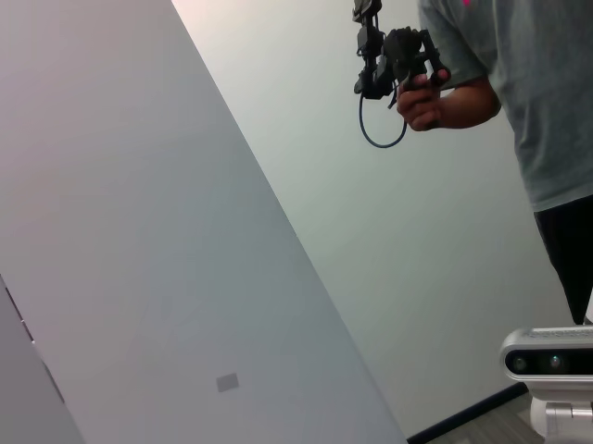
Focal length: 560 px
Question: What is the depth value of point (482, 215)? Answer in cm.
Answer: 238.7

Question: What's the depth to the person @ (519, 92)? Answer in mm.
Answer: 1078

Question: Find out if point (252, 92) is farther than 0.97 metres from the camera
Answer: yes

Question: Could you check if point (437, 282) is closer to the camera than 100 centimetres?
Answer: no

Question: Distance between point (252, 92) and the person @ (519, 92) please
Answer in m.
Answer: 1.271

